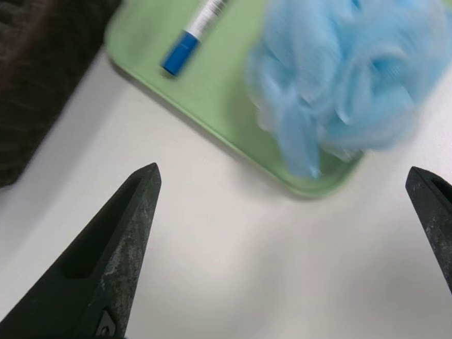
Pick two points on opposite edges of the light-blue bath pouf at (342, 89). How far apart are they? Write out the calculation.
Physical span ≈ 11.3 cm
Endpoints: (249, 89), (432, 89)
Span in pixels = 432 - 249 = 183 px
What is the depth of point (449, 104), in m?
0.258
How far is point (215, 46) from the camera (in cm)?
30.2
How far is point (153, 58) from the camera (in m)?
0.312
